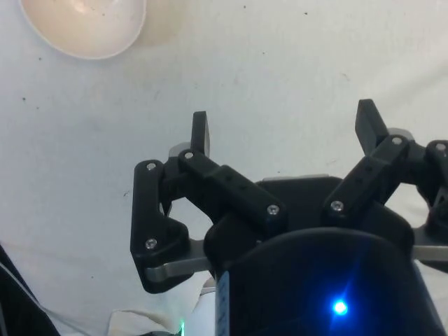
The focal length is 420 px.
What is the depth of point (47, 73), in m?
0.507
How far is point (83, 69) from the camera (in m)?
0.505
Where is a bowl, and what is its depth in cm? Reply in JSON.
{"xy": [85, 24], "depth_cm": 45.7}
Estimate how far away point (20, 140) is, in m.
0.569
